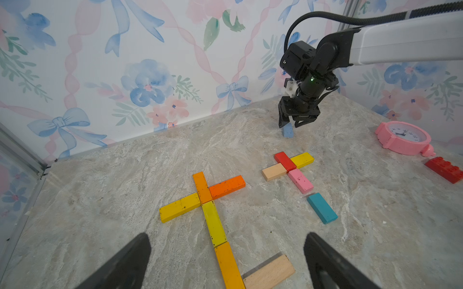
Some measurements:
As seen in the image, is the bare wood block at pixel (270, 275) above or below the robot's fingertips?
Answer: below
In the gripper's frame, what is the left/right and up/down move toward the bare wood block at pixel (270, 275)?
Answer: right: 2.9 inches / down: 8.7 inches
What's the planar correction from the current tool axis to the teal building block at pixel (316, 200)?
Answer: right: 7.9 inches / down: 7.1 inches
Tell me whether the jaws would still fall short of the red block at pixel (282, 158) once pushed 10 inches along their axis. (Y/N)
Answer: Y
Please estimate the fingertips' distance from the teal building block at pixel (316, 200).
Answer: 13.6 inches
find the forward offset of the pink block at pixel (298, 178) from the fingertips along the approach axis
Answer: 10.6 inches
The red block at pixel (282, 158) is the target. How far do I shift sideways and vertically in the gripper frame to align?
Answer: right: 6.0 inches / down: 5.8 inches
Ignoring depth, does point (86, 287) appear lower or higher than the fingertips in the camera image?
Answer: lower
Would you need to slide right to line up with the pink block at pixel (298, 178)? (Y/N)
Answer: Y
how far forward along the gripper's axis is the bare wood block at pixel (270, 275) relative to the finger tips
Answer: 3.6 inches
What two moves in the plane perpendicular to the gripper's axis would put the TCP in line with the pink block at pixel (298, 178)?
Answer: right: 7.0 inches / down: 6.5 inches
